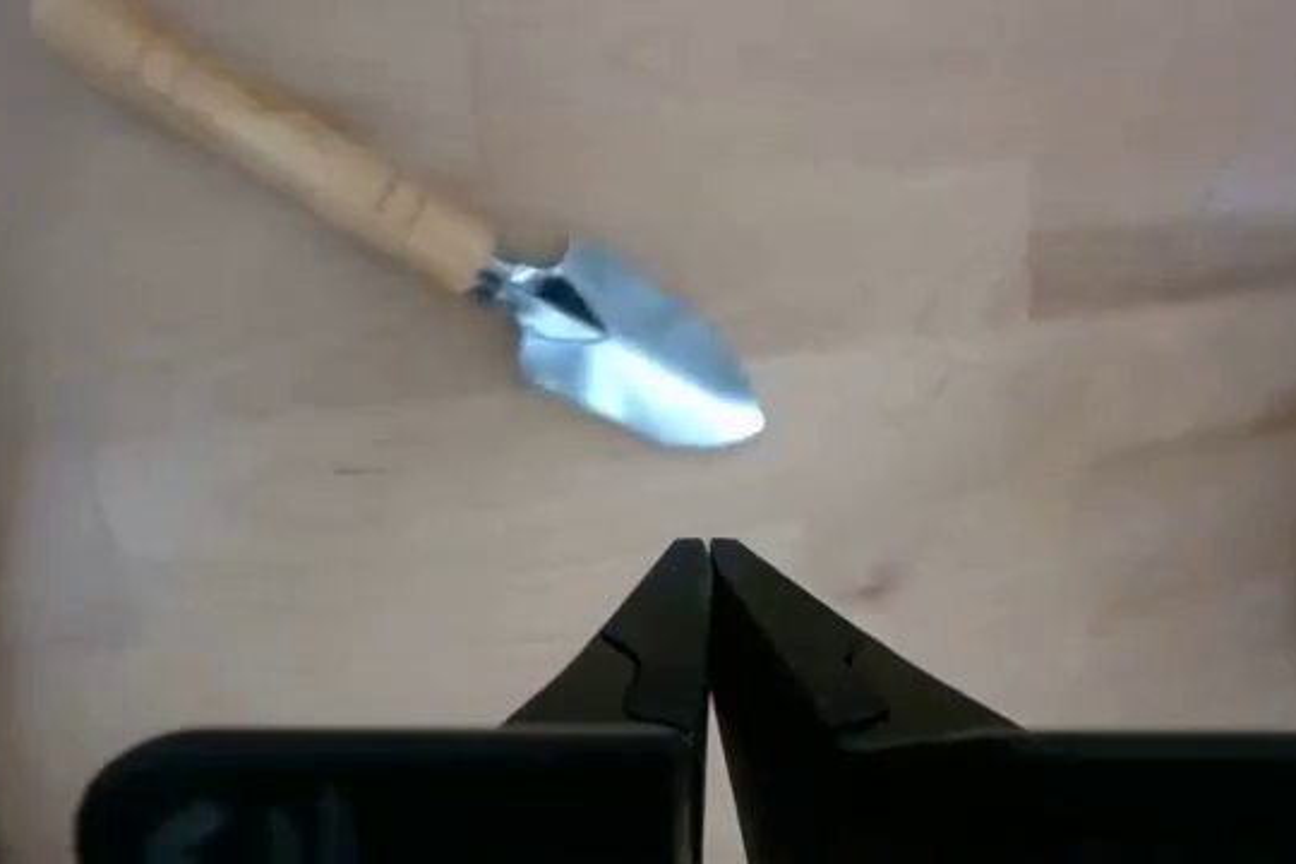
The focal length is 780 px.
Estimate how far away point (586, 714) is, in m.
0.060
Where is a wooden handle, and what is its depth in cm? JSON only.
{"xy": [133, 56], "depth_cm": 14.9}
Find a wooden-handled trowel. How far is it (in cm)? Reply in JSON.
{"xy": [625, 351], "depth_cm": 18.9}
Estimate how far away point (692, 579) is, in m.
0.089
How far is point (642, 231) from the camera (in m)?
0.193
